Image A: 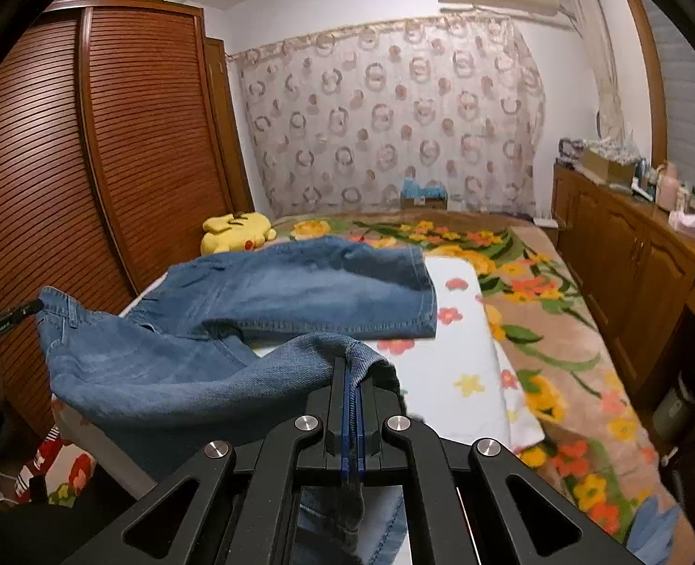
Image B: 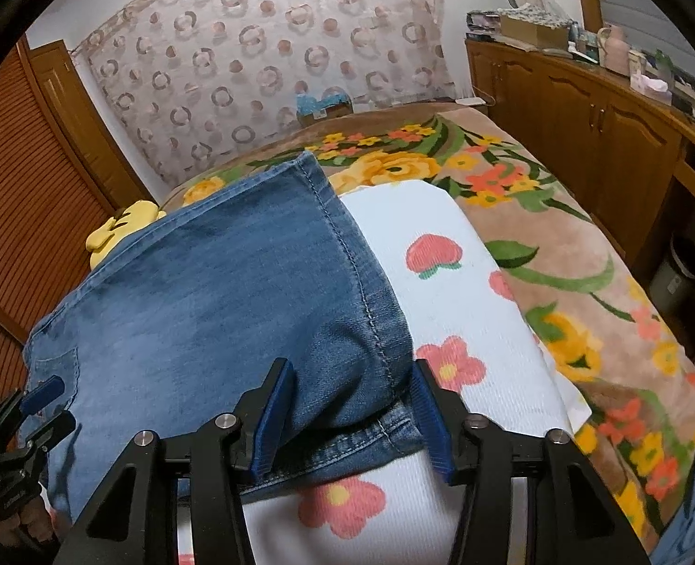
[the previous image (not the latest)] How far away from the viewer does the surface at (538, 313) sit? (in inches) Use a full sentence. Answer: The distance between the lens and the surface at (538, 313) is 27 inches.
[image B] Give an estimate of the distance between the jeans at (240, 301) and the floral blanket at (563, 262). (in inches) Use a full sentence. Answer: The real-world distance between the jeans at (240, 301) and the floral blanket at (563, 262) is approximately 22 inches.
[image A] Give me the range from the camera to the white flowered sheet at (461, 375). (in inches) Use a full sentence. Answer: Measured from the camera, the white flowered sheet at (461, 375) is 11 inches away.
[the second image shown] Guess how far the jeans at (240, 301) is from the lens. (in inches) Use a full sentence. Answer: The jeans at (240, 301) have a depth from the camera of 7 inches.
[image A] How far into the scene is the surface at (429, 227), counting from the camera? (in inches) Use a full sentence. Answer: The camera depth at the surface at (429, 227) is 51 inches.
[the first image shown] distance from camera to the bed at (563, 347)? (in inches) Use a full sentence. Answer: The distance between the lens and the bed at (563, 347) is 22 inches.
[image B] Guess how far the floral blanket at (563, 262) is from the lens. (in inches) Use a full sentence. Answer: Looking through the camera, the floral blanket at (563, 262) is about 17 inches away.
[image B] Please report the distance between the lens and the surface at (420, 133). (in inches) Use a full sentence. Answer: The depth of the surface at (420, 133) is 35 inches.
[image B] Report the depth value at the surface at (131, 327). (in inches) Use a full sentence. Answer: The surface at (131, 327) appears at a camera distance of 7 inches.
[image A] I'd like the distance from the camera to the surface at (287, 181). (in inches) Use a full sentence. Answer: The estimated depth of the surface at (287, 181) from the camera is 89 inches.
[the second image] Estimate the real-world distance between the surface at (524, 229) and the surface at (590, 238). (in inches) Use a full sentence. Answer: In the real scene, the surface at (524, 229) and the surface at (590, 238) are separated by 6 inches, point to point.
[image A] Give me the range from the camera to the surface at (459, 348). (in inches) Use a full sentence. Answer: The surface at (459, 348) sits 12 inches from the camera.
